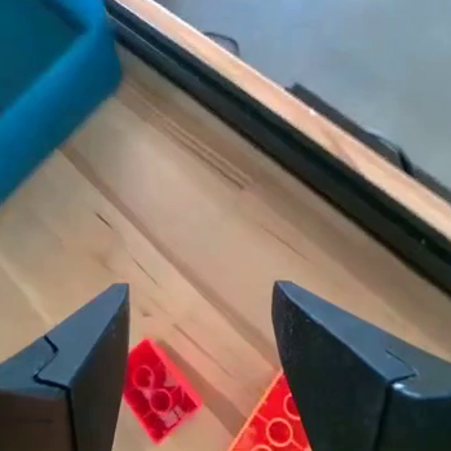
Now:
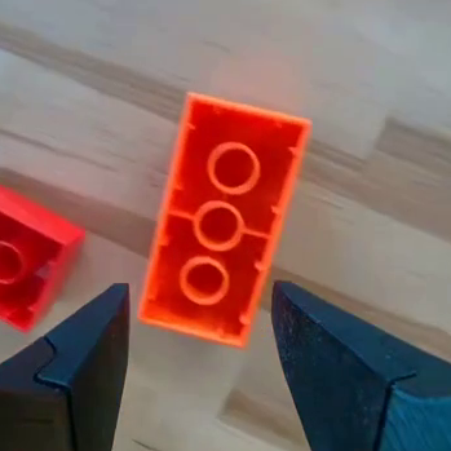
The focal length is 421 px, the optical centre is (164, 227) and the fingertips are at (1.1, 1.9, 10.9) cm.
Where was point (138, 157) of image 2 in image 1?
[245, 375]
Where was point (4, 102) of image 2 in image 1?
[185, 315]
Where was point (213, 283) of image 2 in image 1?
out of view
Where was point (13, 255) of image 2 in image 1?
[166, 398]
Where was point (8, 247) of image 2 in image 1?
[166, 393]
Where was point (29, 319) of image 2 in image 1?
[160, 438]
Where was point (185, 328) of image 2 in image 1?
out of view
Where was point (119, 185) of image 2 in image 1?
[230, 386]
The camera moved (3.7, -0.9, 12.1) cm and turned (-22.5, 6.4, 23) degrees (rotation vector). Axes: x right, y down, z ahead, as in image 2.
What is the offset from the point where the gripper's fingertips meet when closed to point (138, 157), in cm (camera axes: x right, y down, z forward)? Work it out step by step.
Match in image 1: (245, 375)
Lens distortion: small
Without the rotation = (245, 375) rotated by (22.5, -6.4, -23) degrees = (211, 176)
Disparity in x = 211 - 138 = 73 px
Pixels from centre = 211 - 164 = 47 px
Depth = (focal length * move right - pixels from centre * move ahead) / disparity = (421 * 3.7 - 47 * 12.1) / 73 = (1557.7 - 568.7) / 73 = 989 / 73 = 13.5 cm
Right of the camera = (x - centre x) * depth / focal length = (138 - 164) * 13.5 / 421 = -0.8 cm
Down from the camera = (y - centre y) * depth / focal length = (157 - 227) * 13.5 / 421 = -2.2 cm
Offset = (right, down, depth) - fingertips = (-0.8, -2.2, 13.5) - (1.1, 1.9, 10.9) = (-1.9, -4.1, 2.6) cm
Between the fingers? no
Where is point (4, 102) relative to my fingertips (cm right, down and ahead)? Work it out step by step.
Match in image 1: (185, 315)
Lens distortion: small
Without the rotation = (185, 315) rotated by (22.5, -6.4, -23) degrees = (138, 146)
Disparity in x = 138 - 4 = 134 px
Pixels from centre = 138 - 164 = -26 px
Depth = (focal length * move right - pixels from centre * move ahead) / disparity = (421 * 3.7 - (-26) * 12.1) / 134 = (1557.7 - (-314.6)) / 134 = 1872.3 / 134 = 14.0 cm
Right of the camera = (x - centre x) * depth / focal length = (4 - 164) * 14.0 / 421 = -5.3 cm
Down from the camera = (y - centre y) * depth / focal length = (102 - 227) * 14.0 / 421 = -4.2 cm
Offset = (right, down, depth) - fingertips = (-5.3, -4.2, 14.0) - (1.1, 1.9, 10.9) = (-6.4, -6.1, 3.1) cm
Between the fingers? no
